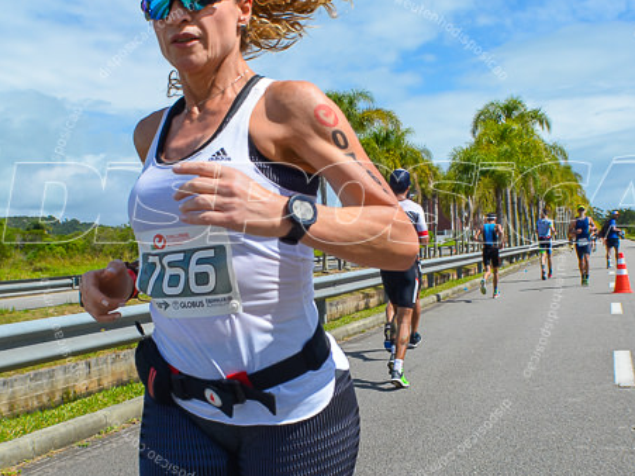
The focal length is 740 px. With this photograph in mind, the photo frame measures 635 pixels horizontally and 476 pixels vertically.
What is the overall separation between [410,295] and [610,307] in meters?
8.30

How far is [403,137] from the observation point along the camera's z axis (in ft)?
123

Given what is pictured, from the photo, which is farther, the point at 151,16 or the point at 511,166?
the point at 511,166

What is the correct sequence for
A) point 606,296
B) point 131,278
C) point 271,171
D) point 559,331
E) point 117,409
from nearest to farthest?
point 271,171
point 131,278
point 117,409
point 559,331
point 606,296

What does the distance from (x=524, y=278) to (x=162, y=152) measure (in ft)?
83.4

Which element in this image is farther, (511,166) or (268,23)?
(511,166)

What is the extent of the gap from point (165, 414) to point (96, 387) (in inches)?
217

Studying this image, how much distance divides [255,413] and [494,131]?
43093 mm

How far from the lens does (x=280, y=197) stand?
176 cm

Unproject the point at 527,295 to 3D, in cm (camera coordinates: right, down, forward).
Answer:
(523, 142, 1870)

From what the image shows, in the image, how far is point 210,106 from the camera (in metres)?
2.02

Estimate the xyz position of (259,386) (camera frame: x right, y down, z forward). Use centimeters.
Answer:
(-14, 37, 184)

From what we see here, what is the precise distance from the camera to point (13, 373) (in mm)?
6637

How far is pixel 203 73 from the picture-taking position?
79.5 inches

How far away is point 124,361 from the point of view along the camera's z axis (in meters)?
7.51

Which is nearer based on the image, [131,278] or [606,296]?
[131,278]

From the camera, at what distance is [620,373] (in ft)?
26.1

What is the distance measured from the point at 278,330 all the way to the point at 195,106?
2.22 ft

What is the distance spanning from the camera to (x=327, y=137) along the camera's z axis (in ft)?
6.11

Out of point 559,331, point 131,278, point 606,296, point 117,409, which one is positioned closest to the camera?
point 131,278

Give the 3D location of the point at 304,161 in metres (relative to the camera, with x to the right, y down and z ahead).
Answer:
(-0.03, -0.20, 1.91)

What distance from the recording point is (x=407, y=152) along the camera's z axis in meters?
38.3

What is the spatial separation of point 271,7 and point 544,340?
9141mm
